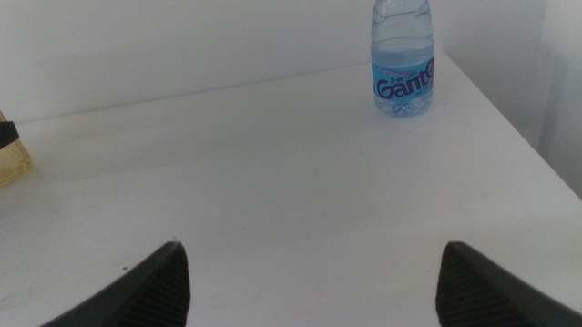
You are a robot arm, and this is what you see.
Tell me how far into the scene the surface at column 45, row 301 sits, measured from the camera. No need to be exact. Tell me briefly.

Roughly 0.33 metres from the viewpoint.

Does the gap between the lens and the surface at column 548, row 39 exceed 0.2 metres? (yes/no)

yes

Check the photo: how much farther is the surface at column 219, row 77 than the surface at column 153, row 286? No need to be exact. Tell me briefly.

Close to 0.54 metres.

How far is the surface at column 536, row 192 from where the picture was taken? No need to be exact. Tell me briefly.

It's roughly 0.33 metres from the lens.

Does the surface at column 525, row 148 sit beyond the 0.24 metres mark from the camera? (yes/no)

yes

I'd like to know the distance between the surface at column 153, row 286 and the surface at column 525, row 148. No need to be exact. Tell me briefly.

Somewhere around 0.38 metres.

